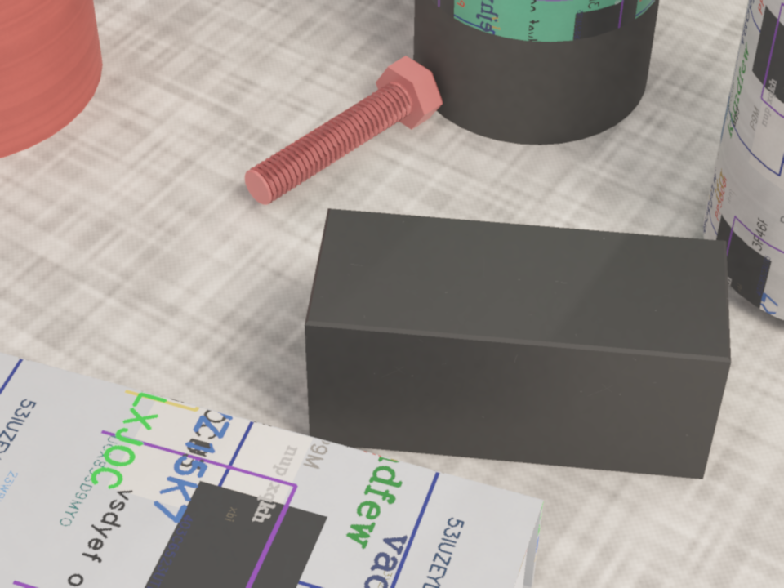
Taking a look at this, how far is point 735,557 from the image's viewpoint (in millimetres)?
402

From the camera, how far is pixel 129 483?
1.223 ft

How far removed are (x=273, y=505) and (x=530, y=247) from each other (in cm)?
9.4

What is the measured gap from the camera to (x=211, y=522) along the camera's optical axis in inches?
14.40

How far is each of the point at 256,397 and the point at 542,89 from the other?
132 mm

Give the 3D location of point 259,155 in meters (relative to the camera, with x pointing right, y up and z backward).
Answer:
(-0.041, 0.042, -0.502)

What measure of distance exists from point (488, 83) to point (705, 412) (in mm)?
140

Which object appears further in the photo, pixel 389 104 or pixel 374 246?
pixel 389 104

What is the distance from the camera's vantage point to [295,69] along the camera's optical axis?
531 mm

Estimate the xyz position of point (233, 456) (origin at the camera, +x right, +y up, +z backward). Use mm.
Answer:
(-36, -37, -379)

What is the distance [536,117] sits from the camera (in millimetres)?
498

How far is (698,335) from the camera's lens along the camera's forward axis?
0.39m

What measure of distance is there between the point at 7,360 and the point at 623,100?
212 mm

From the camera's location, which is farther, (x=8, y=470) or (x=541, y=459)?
(x=541, y=459)

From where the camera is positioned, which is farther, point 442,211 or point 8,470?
point 442,211

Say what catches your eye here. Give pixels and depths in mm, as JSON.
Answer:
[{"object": "box", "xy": [518, 342], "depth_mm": 388}]

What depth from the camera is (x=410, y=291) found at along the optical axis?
15.67 inches

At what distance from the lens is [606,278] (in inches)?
15.81
